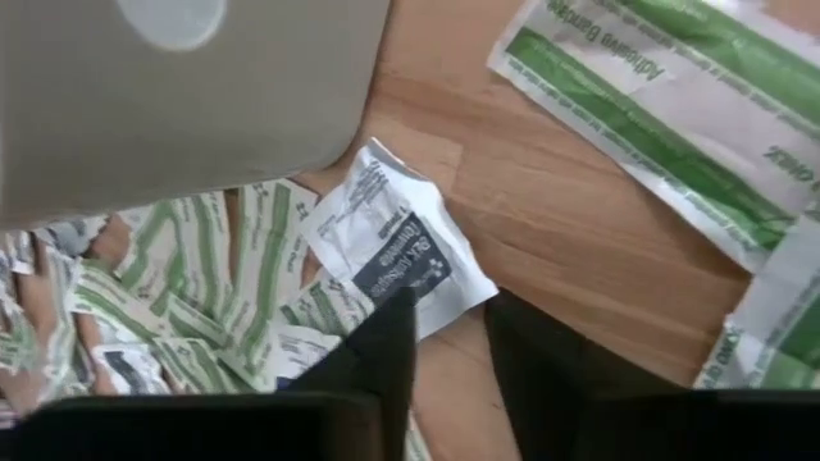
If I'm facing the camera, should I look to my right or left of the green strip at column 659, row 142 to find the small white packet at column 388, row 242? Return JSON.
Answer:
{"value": "right"}
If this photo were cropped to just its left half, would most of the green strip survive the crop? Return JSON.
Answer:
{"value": "no"}
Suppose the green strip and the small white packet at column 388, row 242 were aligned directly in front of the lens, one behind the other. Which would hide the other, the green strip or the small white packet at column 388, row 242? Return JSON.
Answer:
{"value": "the green strip"}
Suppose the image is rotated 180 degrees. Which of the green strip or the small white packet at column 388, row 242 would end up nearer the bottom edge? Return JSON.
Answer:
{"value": "the green strip"}
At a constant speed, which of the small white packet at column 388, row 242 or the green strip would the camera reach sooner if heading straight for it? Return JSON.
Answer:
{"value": "the green strip"}
